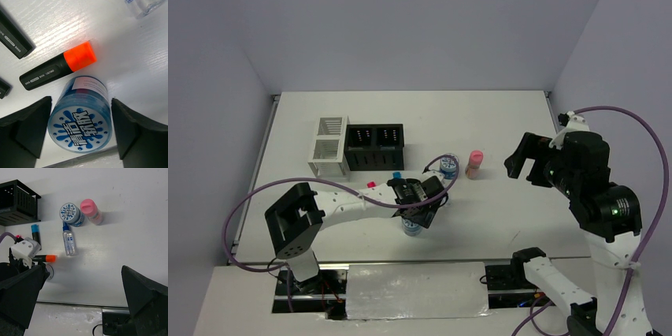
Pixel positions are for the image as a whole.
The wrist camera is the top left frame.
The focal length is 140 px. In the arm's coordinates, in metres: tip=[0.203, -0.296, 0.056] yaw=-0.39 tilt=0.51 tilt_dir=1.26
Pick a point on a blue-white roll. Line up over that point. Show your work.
Blue-white roll: pixel (80, 127)
Going straight down, the gripper lands at: (80, 100)
Offset right in the picture ~ 0.002 m
Offset up in the picture ~ -0.016 m
Picture right, in the arm's axes = (cos(yaw), sin(yaw)) = (cos(-0.39), sin(-0.39)) = (0.925, -0.380)
Picture up, in the arm's axes = (-sin(yaw), cos(yaw)) = (0.380, 0.925)
Move = offset right * picture right + offset up * picture up = 0.002 * (0.925, -0.380) + (-0.016) * (0.380, 0.925) = (-0.004, -0.016) m
Target = tip + move = (0.203, -0.296) + (-0.004, -0.016) = (0.199, -0.312) m
Length of the move = sqrt((-0.004)**2 + (-0.016)**2) = 0.016 m
Lined up before moving (within 0.02 m)? 0.016 < 0.02, so yes
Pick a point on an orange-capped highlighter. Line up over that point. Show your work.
Orange-capped highlighter: pixel (61, 68)
Going straight down, the gripper lands at: (80, 100)
Offset right in the picture ~ -0.024 m
Offset up in the picture ~ 0.028 m
Picture right, in the arm's axes = (cos(yaw), sin(yaw)) = (cos(-0.39), sin(-0.39)) = (0.925, -0.380)
Picture up, in the arm's axes = (-sin(yaw), cos(yaw)) = (0.380, 0.925)
Move = offset right * picture right + offset up * picture up = -0.024 * (0.925, -0.380) + 0.028 * (0.380, 0.925) = (-0.012, 0.035) m
Target = tip + move = (0.203, -0.296) + (-0.012, 0.035) = (0.191, -0.261) m
Length of the move = sqrt((-0.012)**2 + 0.035**2) = 0.037 m
Lined up before moving (within 0.02 m)? 0.037 >= 0.02, so no
